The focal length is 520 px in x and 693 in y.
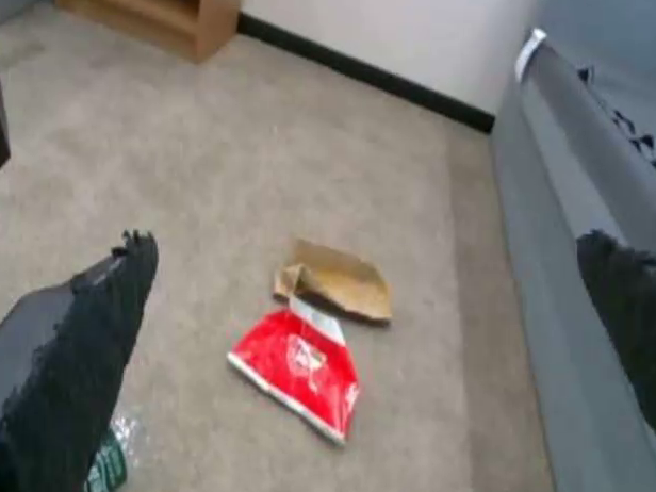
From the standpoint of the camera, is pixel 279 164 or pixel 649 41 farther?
pixel 649 41

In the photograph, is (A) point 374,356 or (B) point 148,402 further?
(A) point 374,356

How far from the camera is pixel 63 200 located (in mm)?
810

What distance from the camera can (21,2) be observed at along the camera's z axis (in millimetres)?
1248

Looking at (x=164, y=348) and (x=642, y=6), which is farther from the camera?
(x=642, y=6)

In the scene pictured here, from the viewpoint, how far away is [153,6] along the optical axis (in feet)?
4.419

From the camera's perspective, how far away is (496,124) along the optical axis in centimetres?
150.4

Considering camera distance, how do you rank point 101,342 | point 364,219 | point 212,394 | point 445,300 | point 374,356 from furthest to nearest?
point 364,219
point 445,300
point 374,356
point 212,394
point 101,342

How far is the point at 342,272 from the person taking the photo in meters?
0.789

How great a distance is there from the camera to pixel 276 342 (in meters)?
0.662

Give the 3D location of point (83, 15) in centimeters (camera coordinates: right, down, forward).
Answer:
(-64.0, -45.3, 136.2)

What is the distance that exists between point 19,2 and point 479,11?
1205mm

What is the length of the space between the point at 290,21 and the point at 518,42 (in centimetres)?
67.9

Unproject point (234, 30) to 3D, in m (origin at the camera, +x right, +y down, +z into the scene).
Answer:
(-0.283, -0.493, 1.589)

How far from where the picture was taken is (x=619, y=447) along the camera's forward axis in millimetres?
536

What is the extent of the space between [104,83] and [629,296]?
119.1cm

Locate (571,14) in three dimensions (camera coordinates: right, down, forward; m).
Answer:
(0.624, -0.445, 1.327)

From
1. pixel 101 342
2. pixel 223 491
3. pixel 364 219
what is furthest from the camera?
pixel 364 219

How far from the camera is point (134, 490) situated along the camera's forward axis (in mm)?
517

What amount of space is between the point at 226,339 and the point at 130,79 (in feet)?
2.264

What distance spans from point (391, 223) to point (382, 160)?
24.0 cm

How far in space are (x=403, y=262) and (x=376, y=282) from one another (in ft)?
0.576

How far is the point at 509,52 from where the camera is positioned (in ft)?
5.016
